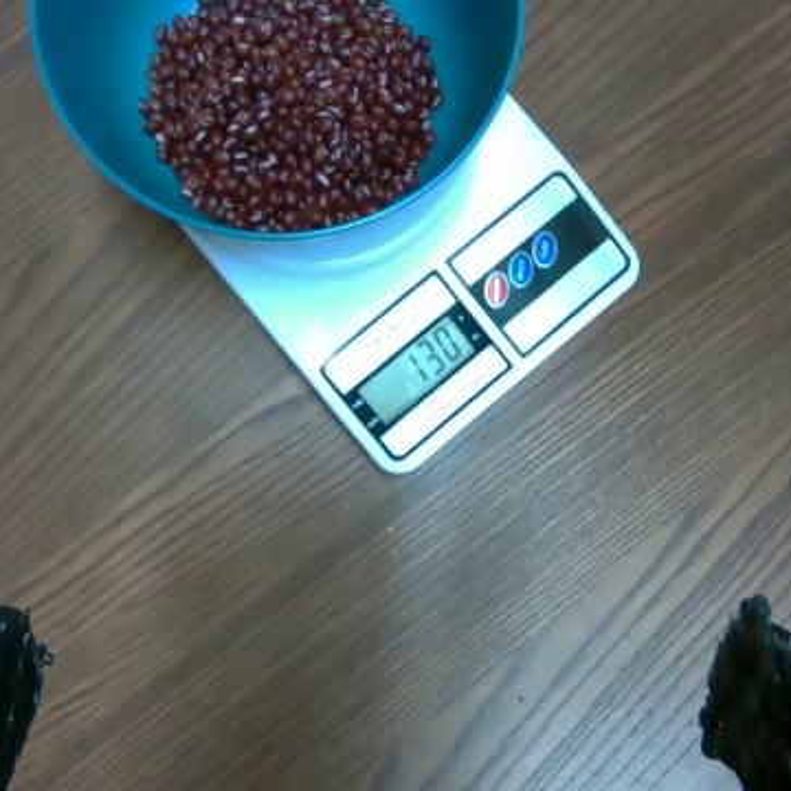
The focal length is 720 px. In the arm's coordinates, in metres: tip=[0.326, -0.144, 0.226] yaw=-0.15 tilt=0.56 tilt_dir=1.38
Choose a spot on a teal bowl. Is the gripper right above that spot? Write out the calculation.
Teal bowl: at (99, 110)
Going straight down, the gripper lands at: (372, 525)
Error right in the image ≈ -0.103 m
Error up in the image ≈ 0.156 m
Image right, in the arm's axes = (cos(yaw), sin(yaw)) = (cos(-0.15), sin(-0.15)) = (0.989, -0.149)
Image up, in the arm's axes = (-sin(yaw), cos(yaw)) = (0.149, 0.989)
Move = error right × image right + error up × image up = -0.103 × (0.989, -0.149) + 0.156 × (0.149, 0.989) = (-0.079, 0.170) m
Goal = tip + move = (0.326, -0.144) + (-0.079, 0.170) = (0.247, 0.026) m
Length of the move = √((-0.079)² + 0.170²) = 0.187 m
Lined up (within 0.02 m)? 0.187 ≥ 0.02, so no
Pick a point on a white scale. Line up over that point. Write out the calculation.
White scale: at (319, 297)
Going straight down, the gripper lands at: (372, 525)
Error right in the image ≈ -0.024 m
Error up in the image ≈ 0.100 m
Image right, in the arm's axes = (cos(yaw), sin(yaw)) = (cos(-0.15), sin(-0.15)) = (0.989, -0.149)
Image up, in the arm's axes = (-sin(yaw), cos(yaw)) = (0.149, 0.989)
Move = error right × image right + error up × image up = -0.024 × (0.989, -0.149) + 0.100 × (0.149, 0.989) = (-0.009, 0.102) m
Goal = tip + move = (0.326, -0.144) + (-0.009, 0.102) = (0.317, -0.042) m
Length of the move = √((-0.009)² + 0.102²) = 0.102 m
Lined up already (within 0.02 m)? 0.102 ≥ 0.02, so no
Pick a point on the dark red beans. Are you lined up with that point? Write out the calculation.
Dark red beans: at (293, 106)
Going straight down, the gripper lands at: (372, 525)
Error right in the image ≈ -0.033 m
Error up in the image ≈ 0.167 m
Image right, in the arm's axes = (cos(yaw), sin(yaw)) = (cos(-0.15), sin(-0.15)) = (0.989, -0.149)
Image up, in the arm's axes = (-sin(yaw), cos(yaw)) = (0.149, 0.989)
Move = error right × image right + error up × image up = -0.033 × (0.989, -0.149) + 0.167 × (0.149, 0.989) = (-0.008, 0.170) m
Goal = tip + move = (0.326, -0.144) + (-0.008, 0.170) = (0.318, 0.026) m
Length of the move = √((-0.008)² + 0.170²) = 0.170 m
Lined up (within 0.02 m)? 0.170 ≥ 0.02, so no
